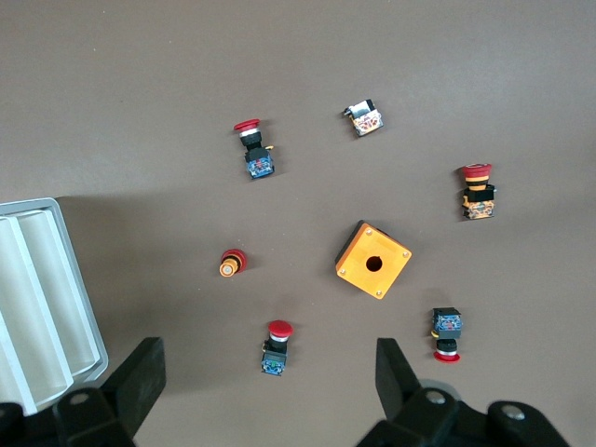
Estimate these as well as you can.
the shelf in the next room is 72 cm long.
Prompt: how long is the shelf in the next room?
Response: 72 cm

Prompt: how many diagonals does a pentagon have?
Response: a pentagon has five diagonals.

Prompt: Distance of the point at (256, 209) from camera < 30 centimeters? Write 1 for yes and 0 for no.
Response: 0

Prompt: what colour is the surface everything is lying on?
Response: it's a plain grey.

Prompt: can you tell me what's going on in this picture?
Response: a black gripper is over a grey surface with small electrical switch parts scattered around a box with a round hole, and a translucent tray sits off to the left.

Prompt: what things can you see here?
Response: push buttons and switch parts, a yellow box, a clear tray, black gripper fingers

